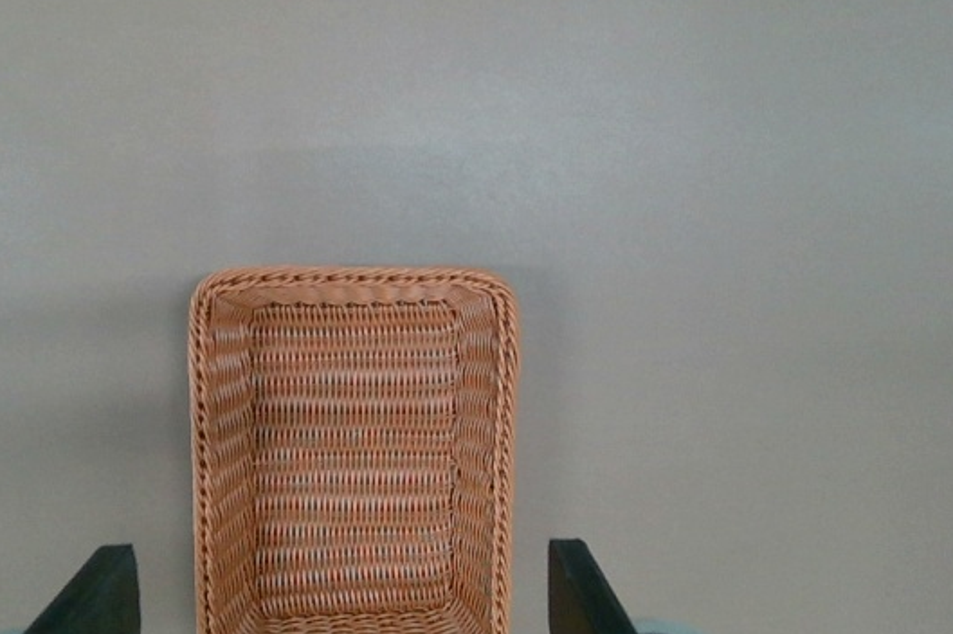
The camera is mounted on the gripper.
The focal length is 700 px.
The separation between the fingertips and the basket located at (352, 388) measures 0.406 m.
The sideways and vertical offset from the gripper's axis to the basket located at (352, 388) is 0.016 m to the left and 0.059 m down.
